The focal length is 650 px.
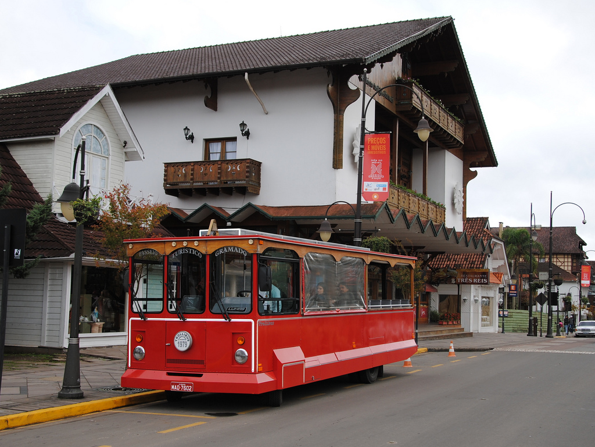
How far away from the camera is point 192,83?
89.3ft

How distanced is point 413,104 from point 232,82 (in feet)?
25.9

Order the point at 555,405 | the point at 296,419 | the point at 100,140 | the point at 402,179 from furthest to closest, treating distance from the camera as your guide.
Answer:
1. the point at 402,179
2. the point at 100,140
3. the point at 555,405
4. the point at 296,419

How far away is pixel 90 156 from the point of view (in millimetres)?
20109

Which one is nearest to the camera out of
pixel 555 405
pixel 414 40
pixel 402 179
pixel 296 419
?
pixel 296 419

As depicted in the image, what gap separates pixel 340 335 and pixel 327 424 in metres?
3.47

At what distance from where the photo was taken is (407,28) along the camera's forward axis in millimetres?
29234

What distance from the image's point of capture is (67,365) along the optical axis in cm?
1061

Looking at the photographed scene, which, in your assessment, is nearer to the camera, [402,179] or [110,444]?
[110,444]

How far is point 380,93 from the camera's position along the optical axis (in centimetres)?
2603

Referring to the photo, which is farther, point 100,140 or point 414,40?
point 414,40

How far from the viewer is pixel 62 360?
53.6 feet

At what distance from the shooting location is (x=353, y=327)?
13266 mm

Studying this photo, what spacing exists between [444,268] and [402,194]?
1068 cm

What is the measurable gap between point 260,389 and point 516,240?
63.6 metres

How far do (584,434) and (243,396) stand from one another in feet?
19.6

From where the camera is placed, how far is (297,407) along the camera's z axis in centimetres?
1084

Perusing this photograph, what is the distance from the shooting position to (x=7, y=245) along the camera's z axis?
8.70 meters

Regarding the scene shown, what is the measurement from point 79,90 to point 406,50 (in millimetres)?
14312

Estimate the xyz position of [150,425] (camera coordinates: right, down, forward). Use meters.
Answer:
(-2.07, 2.86, 9.12)

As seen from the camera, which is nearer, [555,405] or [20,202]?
[555,405]

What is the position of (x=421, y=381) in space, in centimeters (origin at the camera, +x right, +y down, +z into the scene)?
(284, 361, 1475)

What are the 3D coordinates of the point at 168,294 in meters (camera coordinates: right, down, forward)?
(-2.14, 1.18, 10.70)
